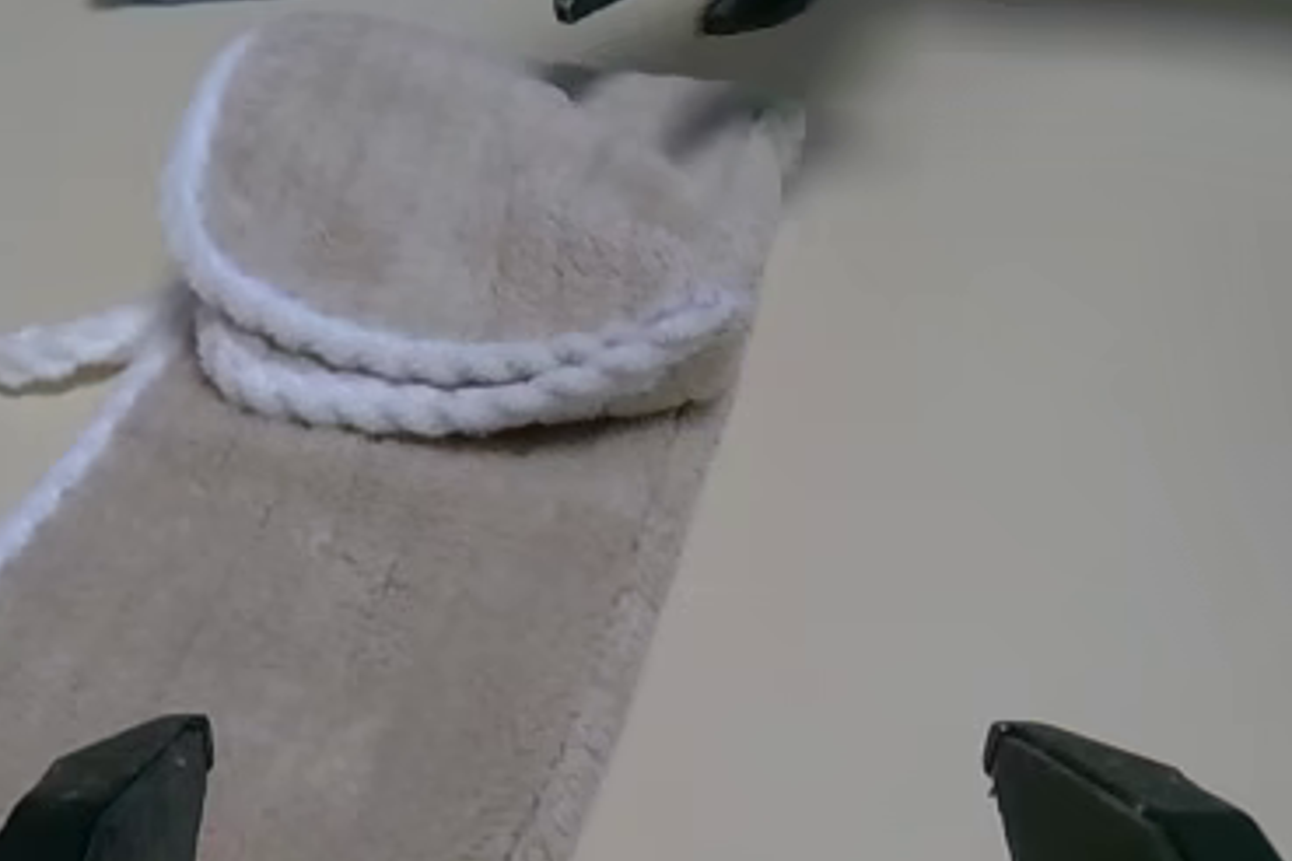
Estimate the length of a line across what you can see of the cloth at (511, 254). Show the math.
Physical size ≈ 12.4 cm
Opposite edges: (167, 187), (751, 301)
Size in the image = √((751 - 167)² + (301 - 187)²) = 595 px
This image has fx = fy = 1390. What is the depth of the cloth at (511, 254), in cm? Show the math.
Depth = focal length × physical size / size in the image = 1390 × 12.4 / 595 = 29.0 cm
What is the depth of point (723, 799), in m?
0.208
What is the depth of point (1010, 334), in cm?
28.8
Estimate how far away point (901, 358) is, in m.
0.286
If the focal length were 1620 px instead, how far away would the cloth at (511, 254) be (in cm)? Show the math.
Depth = focal length × physical size / size in the image = 1620 × 12.4 / 595 = 33.8 cm
